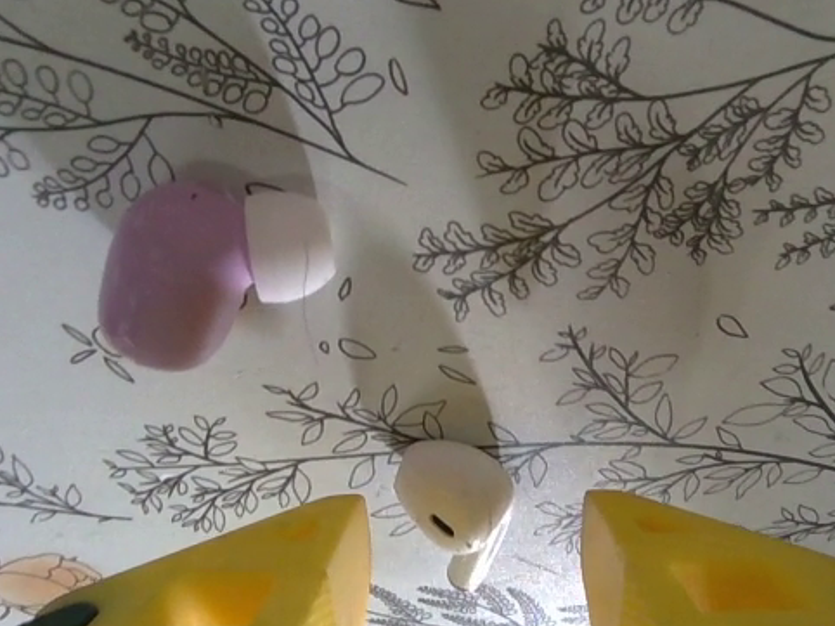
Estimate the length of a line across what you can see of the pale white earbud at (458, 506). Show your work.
True size ≈ 1.5 cm
Edge pixels: (422, 530), (508, 476)
Size in the image = √((508 - 422)² + (530 - 476)²) = 102 px
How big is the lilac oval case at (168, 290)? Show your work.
True size ≈ 2.1 cm
Edge pixels: (135, 362), (215, 189)
Size in the image = √((215 - 135)² + (362 - 189)²) = 191 px
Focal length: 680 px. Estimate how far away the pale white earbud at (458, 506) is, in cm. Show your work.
Depth = focal length · true size / size in the image = 680 · 1.5 / 102 = 10.0 cm
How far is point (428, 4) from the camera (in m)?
0.067
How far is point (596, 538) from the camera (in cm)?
8.4
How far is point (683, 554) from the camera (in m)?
0.071
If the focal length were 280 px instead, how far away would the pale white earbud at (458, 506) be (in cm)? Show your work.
Depth = focal length · true size / size in the image = 280 · 1.5 / 102 = 4.1 cm
